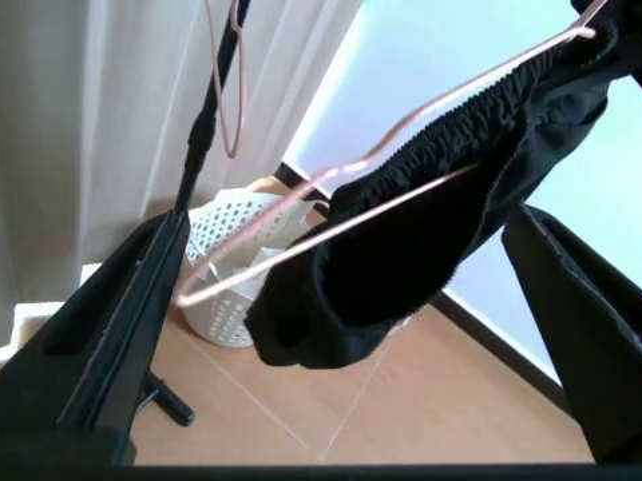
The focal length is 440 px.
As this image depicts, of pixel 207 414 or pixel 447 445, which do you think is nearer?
pixel 207 414

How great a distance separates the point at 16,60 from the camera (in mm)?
621

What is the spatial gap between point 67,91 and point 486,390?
1609 millimetres

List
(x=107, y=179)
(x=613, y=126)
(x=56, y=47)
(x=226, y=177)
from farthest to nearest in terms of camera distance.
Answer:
(x=226, y=177) → (x=613, y=126) → (x=107, y=179) → (x=56, y=47)

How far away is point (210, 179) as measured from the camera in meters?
1.410

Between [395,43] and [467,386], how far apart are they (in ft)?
4.072

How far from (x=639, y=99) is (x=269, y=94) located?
1.043 metres

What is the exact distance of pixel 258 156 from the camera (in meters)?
1.626

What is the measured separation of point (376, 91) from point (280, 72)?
1.304 ft

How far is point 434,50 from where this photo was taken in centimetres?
138.1

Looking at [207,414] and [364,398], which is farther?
[364,398]

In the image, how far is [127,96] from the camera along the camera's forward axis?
0.872 m

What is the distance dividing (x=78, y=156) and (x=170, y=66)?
0.834 ft

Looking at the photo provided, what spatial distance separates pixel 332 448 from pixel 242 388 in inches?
12.14

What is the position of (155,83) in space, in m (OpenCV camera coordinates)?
(-0.337, -0.320, 0.873)

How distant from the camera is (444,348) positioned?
1.691 metres

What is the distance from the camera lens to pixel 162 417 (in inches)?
43.18

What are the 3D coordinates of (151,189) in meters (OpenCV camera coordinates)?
(-0.456, -0.138, 1.156)

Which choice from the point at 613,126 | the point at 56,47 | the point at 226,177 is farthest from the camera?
the point at 226,177

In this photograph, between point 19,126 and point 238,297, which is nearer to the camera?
point 19,126

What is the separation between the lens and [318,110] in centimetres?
168.0

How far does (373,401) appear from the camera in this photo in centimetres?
140.5

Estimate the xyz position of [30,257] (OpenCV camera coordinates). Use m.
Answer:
(-0.661, 0.038, 0.964)
